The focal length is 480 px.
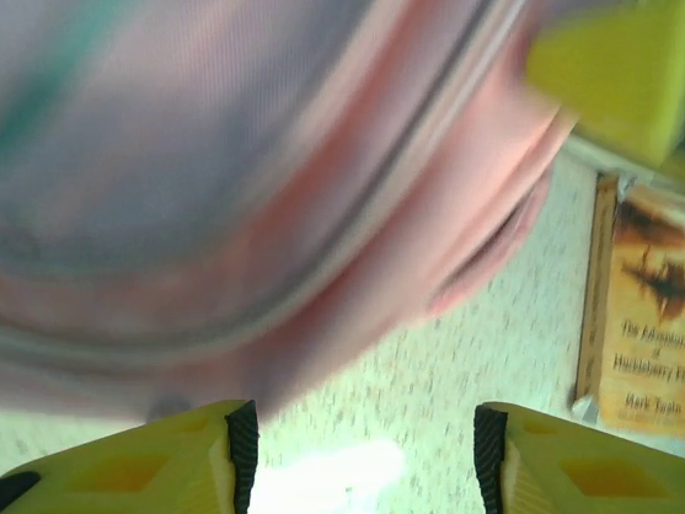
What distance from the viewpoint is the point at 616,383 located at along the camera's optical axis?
317mm

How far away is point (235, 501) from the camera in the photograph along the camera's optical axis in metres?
0.083

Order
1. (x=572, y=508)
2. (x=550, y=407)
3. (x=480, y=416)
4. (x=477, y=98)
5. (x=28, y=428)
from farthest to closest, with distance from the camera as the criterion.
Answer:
(x=550, y=407)
(x=28, y=428)
(x=477, y=98)
(x=480, y=416)
(x=572, y=508)

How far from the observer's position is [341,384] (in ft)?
0.824

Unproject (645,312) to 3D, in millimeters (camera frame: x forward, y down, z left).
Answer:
(330, 40, -214)

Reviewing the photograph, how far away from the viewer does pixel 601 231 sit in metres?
0.334

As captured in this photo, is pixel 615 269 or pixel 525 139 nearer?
pixel 525 139

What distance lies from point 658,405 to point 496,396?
134 mm

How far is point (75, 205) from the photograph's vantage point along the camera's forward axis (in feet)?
0.452

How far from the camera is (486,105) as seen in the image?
0.419 ft

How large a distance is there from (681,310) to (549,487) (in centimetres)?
35.9

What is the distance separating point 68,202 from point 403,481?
21.8 cm

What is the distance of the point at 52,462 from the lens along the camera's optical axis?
6.9cm

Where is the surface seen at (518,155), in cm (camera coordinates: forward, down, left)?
(13.2, -2.8, -4.9)

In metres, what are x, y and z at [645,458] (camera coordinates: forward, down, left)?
(0.066, 0.028, -0.043)

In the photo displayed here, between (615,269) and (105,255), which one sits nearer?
(105,255)

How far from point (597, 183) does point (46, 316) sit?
0.351 metres

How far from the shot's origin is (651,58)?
0.096 meters

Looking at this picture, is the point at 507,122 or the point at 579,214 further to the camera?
the point at 579,214

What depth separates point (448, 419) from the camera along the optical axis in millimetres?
278

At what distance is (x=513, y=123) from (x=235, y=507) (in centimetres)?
11.3

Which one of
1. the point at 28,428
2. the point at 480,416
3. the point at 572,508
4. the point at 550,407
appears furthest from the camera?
the point at 550,407

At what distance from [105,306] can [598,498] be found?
0.136 metres
